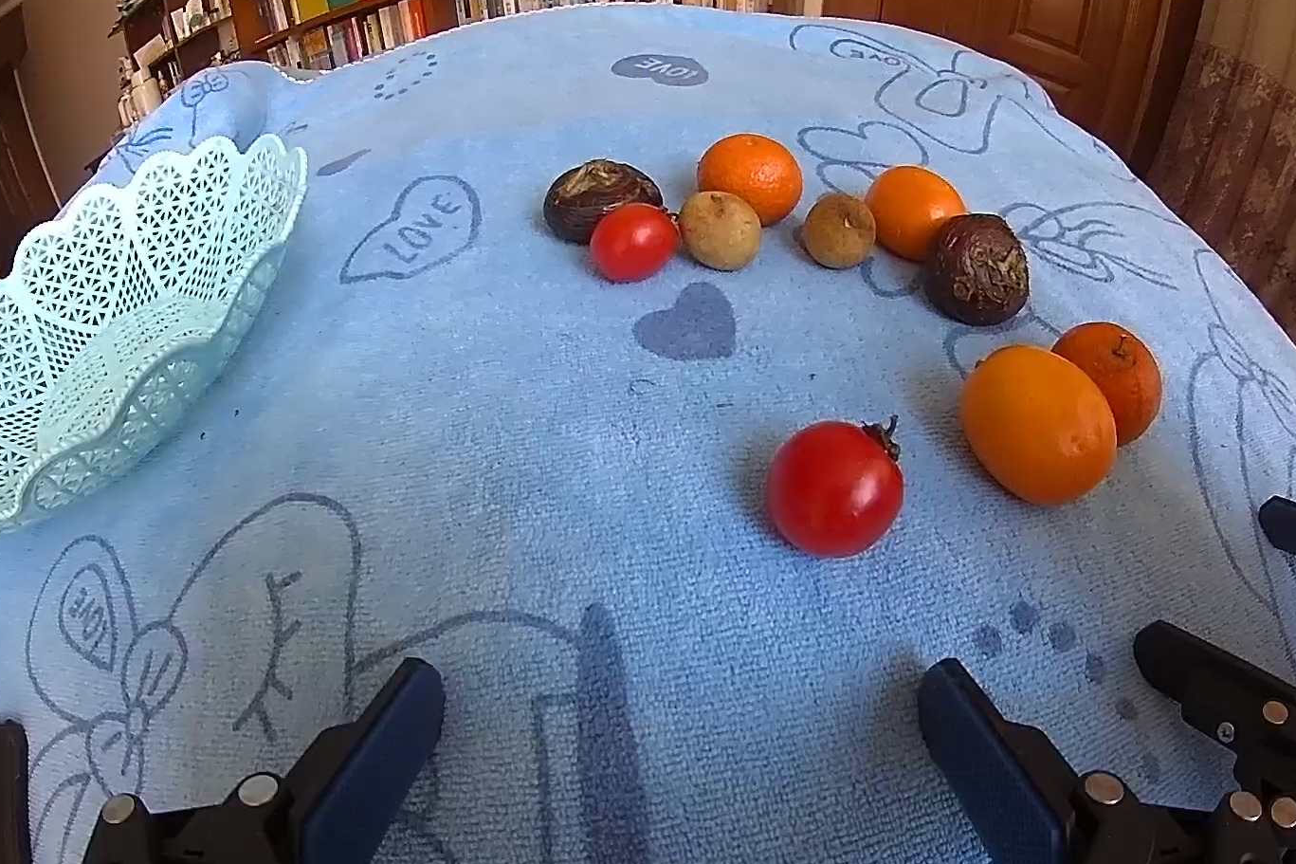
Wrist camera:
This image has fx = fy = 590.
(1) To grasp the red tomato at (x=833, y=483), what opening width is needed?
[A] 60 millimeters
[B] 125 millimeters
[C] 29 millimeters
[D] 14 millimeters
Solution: [C]
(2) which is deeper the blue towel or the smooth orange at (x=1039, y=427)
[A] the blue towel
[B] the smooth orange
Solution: [B]
